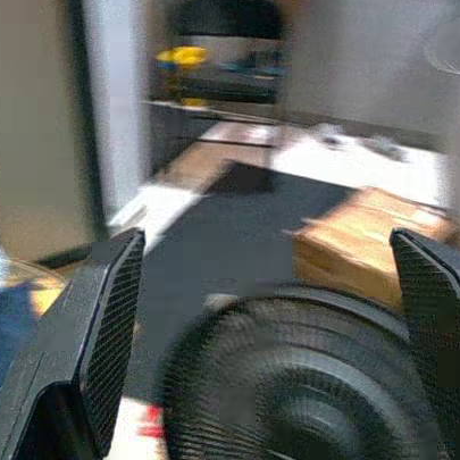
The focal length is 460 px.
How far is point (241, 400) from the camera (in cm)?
46.4
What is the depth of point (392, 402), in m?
0.403
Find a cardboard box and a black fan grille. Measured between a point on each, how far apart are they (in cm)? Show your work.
Cardboard box: at (341, 250), depth ≈ 111.5 cm
Black fan grille: at (111, 351), depth ≈ 8.3 cm
Difference across the image ≈ 33.6 cm
Depth difference = 111.5 − 8.3 = 103.2 cm
Distance = √(difference across the image² + depth difference²) = √(33.6² + 103.2²) = 108.5 cm
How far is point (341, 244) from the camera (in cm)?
113.6
